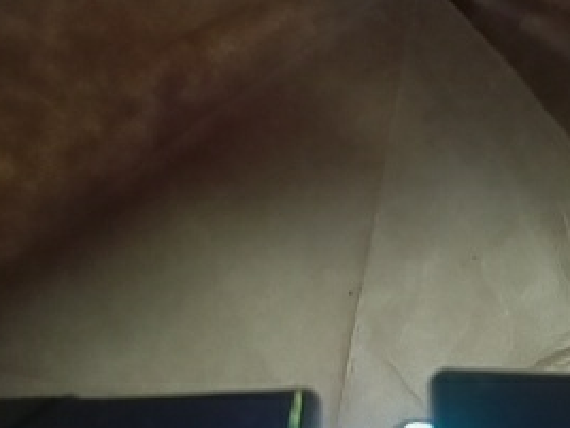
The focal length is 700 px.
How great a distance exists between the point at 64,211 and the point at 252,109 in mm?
49

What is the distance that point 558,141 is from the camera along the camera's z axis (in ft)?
0.44

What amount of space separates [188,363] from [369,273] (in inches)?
1.63

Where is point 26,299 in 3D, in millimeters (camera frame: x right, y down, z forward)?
(-58, 19, 163)

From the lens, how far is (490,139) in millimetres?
142

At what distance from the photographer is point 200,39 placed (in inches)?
6.15

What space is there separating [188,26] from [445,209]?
0.07 m

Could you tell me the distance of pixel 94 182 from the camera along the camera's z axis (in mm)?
166

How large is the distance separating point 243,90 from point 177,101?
0.01 m

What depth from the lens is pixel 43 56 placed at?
147 mm

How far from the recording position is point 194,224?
6.21 inches

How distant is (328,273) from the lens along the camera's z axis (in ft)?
0.48

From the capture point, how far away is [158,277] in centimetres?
15.6

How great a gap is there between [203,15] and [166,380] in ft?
0.25

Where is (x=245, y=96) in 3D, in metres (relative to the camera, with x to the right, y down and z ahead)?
(-0.009, -0.027, 0.164)

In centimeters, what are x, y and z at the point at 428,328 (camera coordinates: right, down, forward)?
(2.7, 2.2, 13.5)

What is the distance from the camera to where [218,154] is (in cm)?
16.1

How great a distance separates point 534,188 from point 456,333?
1.27 inches
